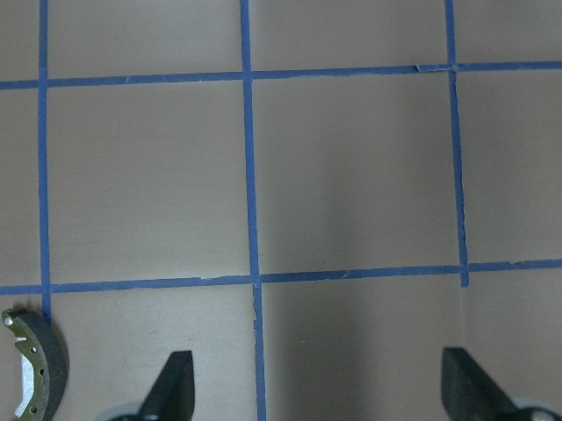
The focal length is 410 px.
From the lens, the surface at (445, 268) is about 0.47 m away.
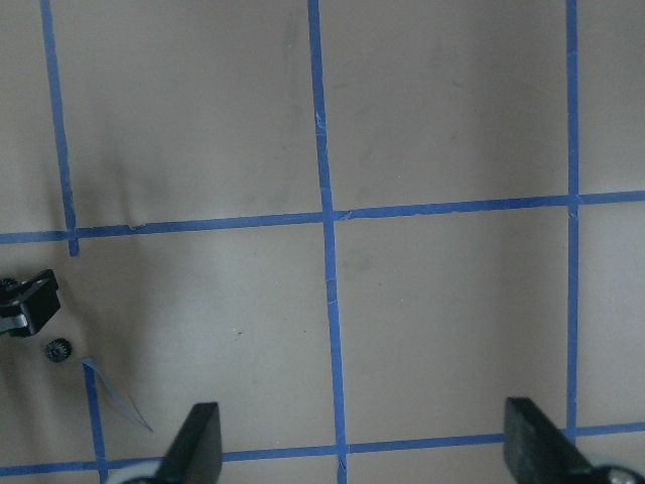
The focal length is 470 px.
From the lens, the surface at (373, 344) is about 0.47 m away.
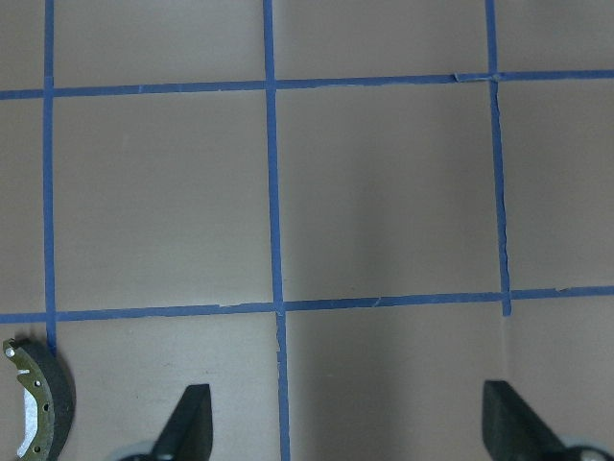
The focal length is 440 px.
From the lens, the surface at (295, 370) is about 0.47 m away.
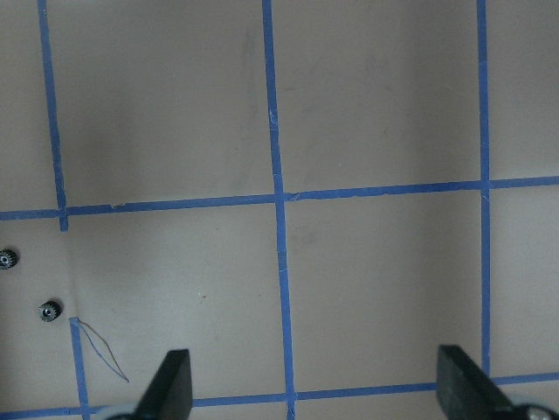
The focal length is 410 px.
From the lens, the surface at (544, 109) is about 0.46 m away.
